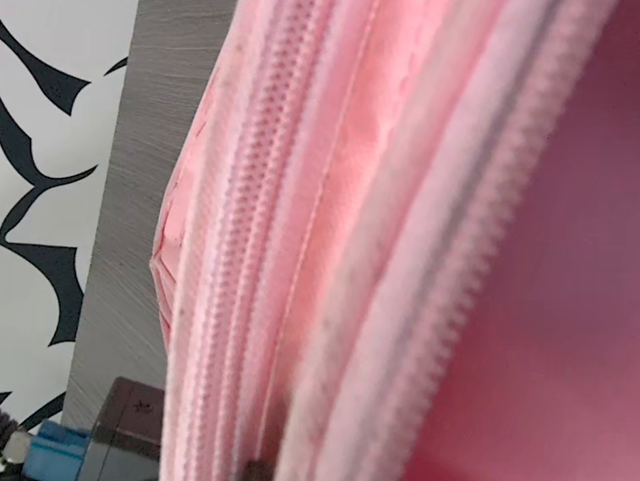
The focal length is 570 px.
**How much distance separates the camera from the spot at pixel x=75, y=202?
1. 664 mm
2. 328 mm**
1

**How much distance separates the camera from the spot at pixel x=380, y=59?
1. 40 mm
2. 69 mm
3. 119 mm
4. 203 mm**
2

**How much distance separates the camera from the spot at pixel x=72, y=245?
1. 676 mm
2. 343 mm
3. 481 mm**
1

